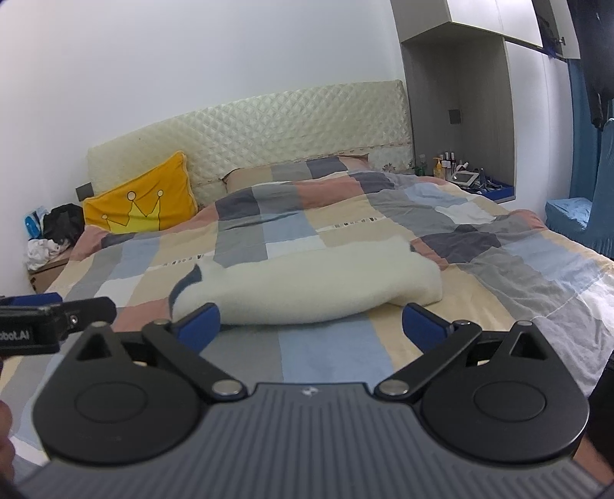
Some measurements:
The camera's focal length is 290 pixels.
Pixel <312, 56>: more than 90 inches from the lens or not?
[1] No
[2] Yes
[1]
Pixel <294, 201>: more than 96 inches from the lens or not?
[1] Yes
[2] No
[2]
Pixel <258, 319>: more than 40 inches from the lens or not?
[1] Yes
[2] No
[2]
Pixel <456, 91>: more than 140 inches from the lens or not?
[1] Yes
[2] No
[2]
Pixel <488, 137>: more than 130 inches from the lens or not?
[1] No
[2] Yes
[1]
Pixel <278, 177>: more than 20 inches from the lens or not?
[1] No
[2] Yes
[2]
